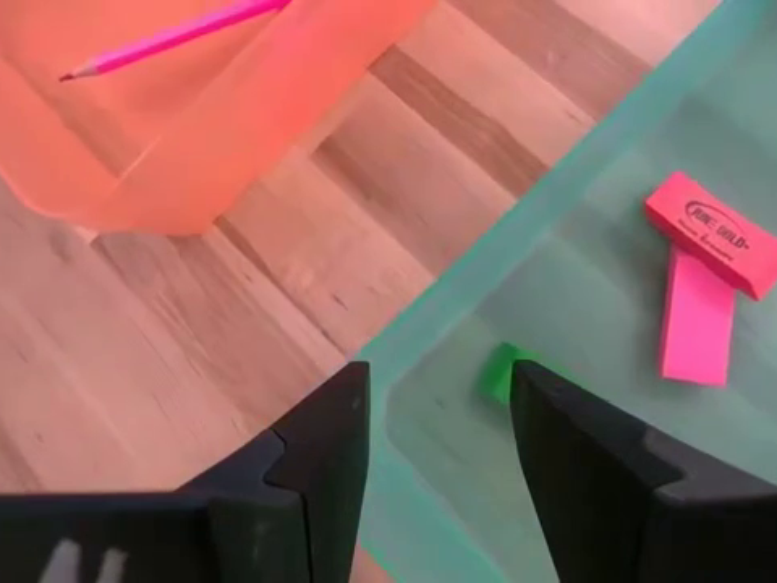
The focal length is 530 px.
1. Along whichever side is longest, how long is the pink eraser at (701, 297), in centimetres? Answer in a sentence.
The overall length of the pink eraser at (701, 297) works out to 4.2 cm.
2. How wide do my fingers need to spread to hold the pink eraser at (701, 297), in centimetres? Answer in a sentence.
For the pink eraser at (701, 297), the width is 2.2 cm.
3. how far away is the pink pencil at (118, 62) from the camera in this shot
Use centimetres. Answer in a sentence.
From where the picture was taken, the pink pencil at (118, 62) is about 22.7 cm away.
